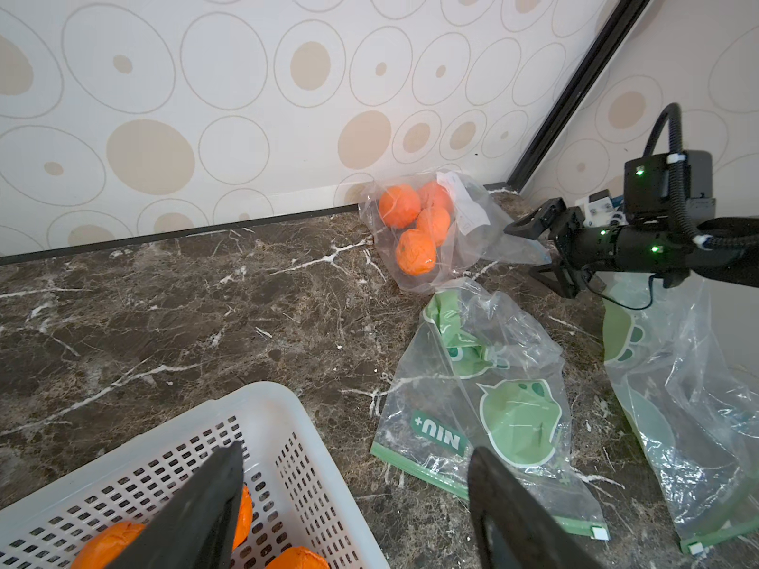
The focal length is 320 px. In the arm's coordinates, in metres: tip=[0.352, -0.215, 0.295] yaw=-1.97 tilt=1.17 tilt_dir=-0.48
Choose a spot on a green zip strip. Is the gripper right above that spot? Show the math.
Green zip strip: pixel (429, 477)
Spot straight below the gripper: (299, 533)
Error right in the picture ≈ 0.142 m
Error up in the picture ≈ 0.051 m
Picture right, in the arm's axes = (cos(yaw), sin(yaw)) = (cos(-1.97), sin(-1.97)) = (-0.389, -0.921)
Picture up, in the arm's axes = (-sin(yaw), cos(yaw)) = (0.921, -0.389)
Move = error right * picture right + error up * picture up = 0.142 * (-0.389, -0.921) + 0.051 * (0.921, -0.389) = (-0.008, -0.151) m
Goal = tip + move = (0.352, -0.215) + (-0.008, -0.151) = (0.344, -0.366) m
Distance to move = sqrt((-0.008)^2 + (-0.151)^2) = 0.151 m
Lined up (within 0.02 m)? 0.151 >= 0.02, so no
